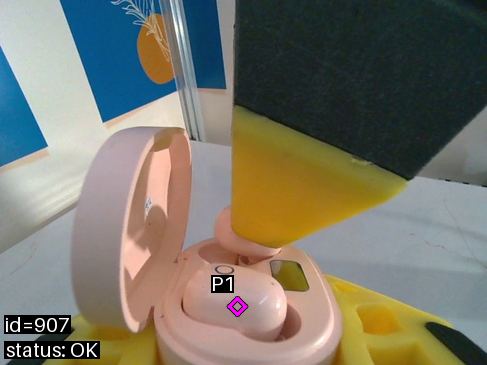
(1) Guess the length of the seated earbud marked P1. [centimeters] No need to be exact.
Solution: 2
